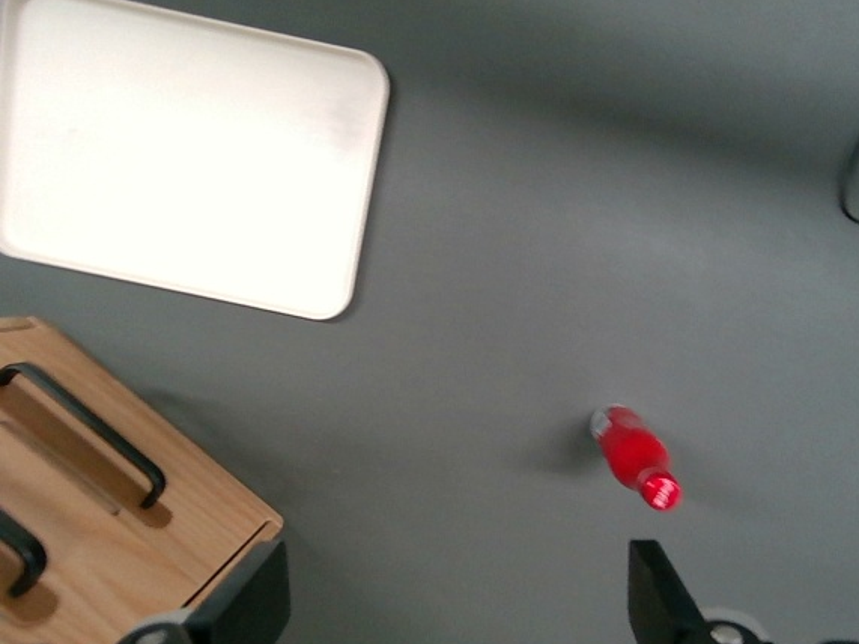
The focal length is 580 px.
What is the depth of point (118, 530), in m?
0.45
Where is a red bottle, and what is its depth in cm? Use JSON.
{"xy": [640, 462], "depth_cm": 47.2}
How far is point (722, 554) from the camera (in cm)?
64.4
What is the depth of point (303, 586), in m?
0.65
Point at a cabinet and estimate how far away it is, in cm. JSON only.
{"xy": [122, 504], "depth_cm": 47.8}
